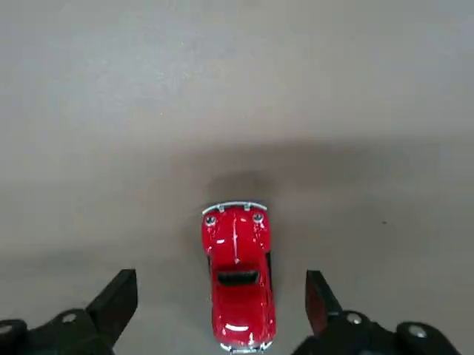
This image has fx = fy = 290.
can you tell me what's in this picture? a small shiny red toy car sits on a plain grey surface, with two black gripper fingers at the bottom corners.
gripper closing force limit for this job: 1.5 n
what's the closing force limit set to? the closing force limit is 1.5 n.
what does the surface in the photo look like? it's a plain, smooth greyish surface with some soft shadows on it.
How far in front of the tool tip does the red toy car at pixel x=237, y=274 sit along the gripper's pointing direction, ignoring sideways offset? 1.9 centimetres
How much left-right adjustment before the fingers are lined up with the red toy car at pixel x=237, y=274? 0.7 centimetres right
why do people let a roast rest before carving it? resting lets the juices settle so less runs out when it's cut.
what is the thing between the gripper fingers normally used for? it's normally used for play or for display in a collection.
